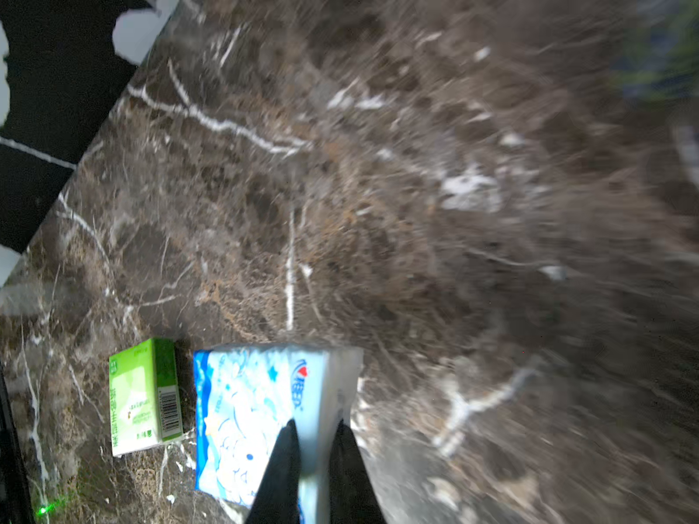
will need to grip the box at column 145, row 406, how wide is it
(in m) Return JSON.
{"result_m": 0.055}
distance from camera to the box at column 145, row 406 (m)? Return JSON.
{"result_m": 0.215}
